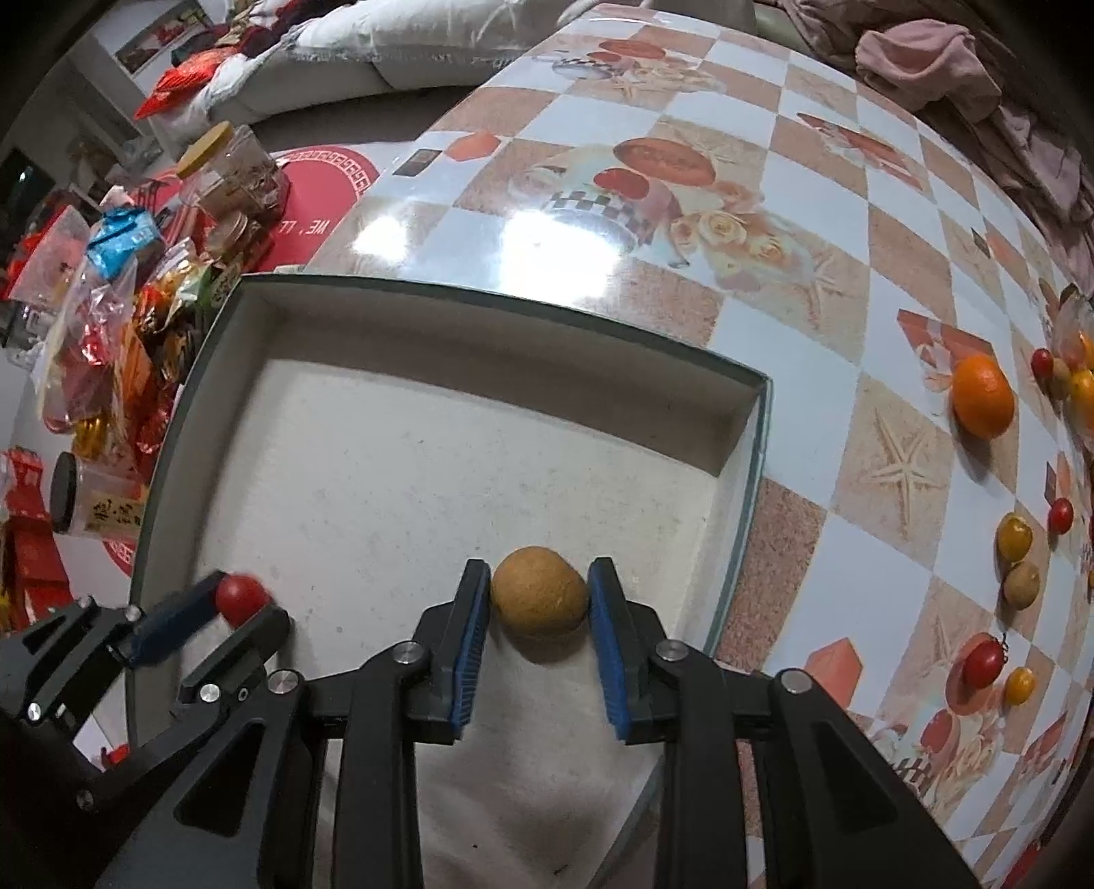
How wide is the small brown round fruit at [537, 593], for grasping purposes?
1.1 inches.
